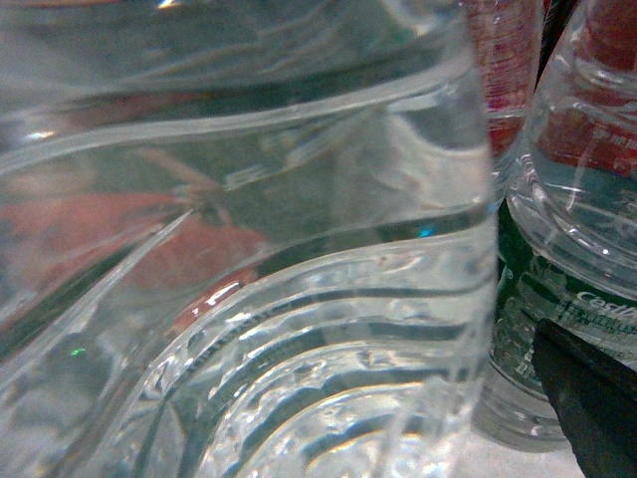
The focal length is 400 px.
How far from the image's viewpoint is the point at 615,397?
0.07m

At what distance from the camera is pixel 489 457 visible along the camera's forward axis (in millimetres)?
165

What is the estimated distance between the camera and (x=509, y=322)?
4.58 inches

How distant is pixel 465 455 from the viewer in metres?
0.17

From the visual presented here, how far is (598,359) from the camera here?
82mm

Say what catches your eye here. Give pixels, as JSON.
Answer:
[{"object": "water", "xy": [300, 349]}]

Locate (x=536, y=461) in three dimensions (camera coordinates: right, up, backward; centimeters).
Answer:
(8.6, -8.7, -16.3)

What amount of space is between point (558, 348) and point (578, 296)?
0.59 inches

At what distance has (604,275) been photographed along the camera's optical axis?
0.09 m

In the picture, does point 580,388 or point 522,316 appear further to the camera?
point 522,316

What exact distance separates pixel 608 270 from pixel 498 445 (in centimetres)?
11.0

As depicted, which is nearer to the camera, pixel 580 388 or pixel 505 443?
pixel 580 388

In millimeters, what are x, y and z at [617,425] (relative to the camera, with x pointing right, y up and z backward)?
(54, -32, -73)

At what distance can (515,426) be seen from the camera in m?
0.15

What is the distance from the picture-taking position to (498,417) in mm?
155

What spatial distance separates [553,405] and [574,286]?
0.03m

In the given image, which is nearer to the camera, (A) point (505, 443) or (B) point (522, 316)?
(B) point (522, 316)
